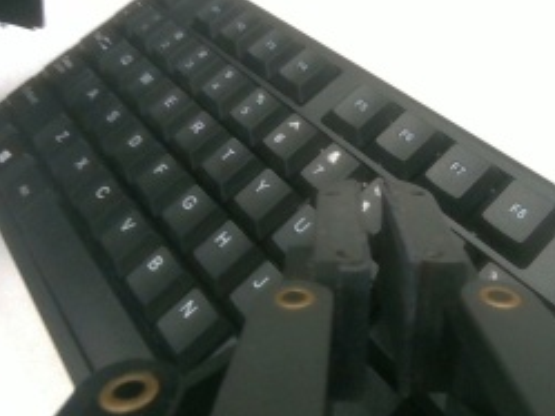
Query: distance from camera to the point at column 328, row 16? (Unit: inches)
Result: Roughly 8.2 in from the viewpoint.
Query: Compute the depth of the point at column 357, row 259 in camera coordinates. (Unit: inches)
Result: Depth: 2.9 in.
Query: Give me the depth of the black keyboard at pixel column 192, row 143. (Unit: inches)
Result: The depth is 6.4 in.
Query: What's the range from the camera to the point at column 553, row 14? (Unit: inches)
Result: It's 6.7 in away.
